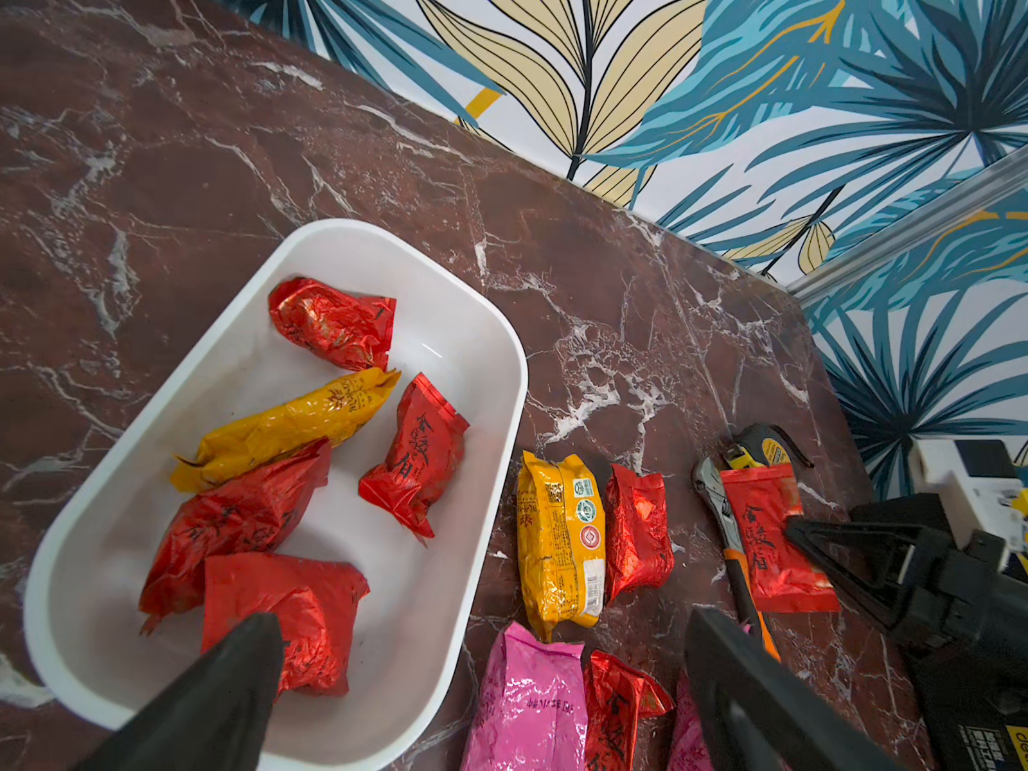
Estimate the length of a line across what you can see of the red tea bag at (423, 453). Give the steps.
Real span ≈ 8.0 cm
Opposite edges: (393, 514), (449, 404)
Span in the image = √((449 - 393)² + (514 - 404)²) = 123 px
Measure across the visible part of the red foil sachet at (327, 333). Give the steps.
Real span ≈ 4.2 cm
Opposite edges: (321, 358), (338, 290)
Span in the image = √((338 - 321)² + (358 - 290)²) = 70 px
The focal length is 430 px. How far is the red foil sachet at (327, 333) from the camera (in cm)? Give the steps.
Distance from the camera = focal length × real span / span in the image = 430 × 4.2 / 70 = 25.8 cm
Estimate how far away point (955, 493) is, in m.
0.312
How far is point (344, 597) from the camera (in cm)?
21.0
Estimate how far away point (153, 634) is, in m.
0.199
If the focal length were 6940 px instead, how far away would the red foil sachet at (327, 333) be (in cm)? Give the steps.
Distance from the camera = focal length × real span / span in the image = 6940 × 4.2 / 70 = 416.4 cm
